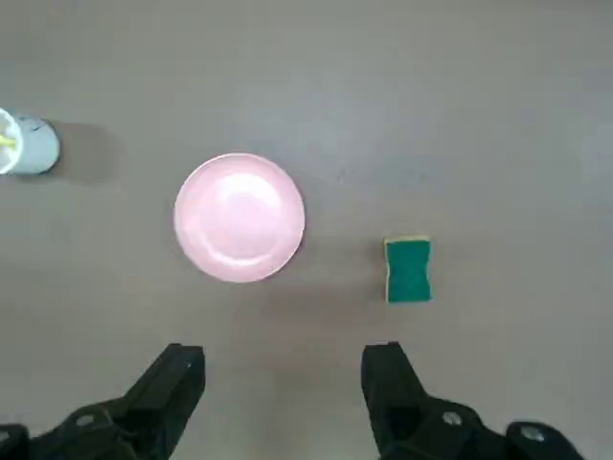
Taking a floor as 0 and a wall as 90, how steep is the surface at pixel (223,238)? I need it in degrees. 3°.
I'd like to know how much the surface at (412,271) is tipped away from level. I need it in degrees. 2°.
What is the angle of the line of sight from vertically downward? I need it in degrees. 7°.
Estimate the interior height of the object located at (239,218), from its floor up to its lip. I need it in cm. 2 centimetres.
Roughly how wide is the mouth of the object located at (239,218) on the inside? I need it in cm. 19 centimetres.
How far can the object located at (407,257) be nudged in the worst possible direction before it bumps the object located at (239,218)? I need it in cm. 12 centimetres.
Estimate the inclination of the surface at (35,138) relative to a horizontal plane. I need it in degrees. 80°.
